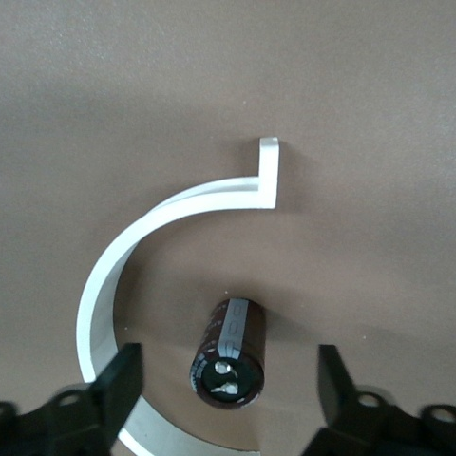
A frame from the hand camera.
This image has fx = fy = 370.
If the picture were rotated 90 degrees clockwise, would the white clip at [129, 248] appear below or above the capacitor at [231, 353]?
Above

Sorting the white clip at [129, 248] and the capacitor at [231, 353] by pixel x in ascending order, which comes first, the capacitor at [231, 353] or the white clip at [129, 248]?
The white clip

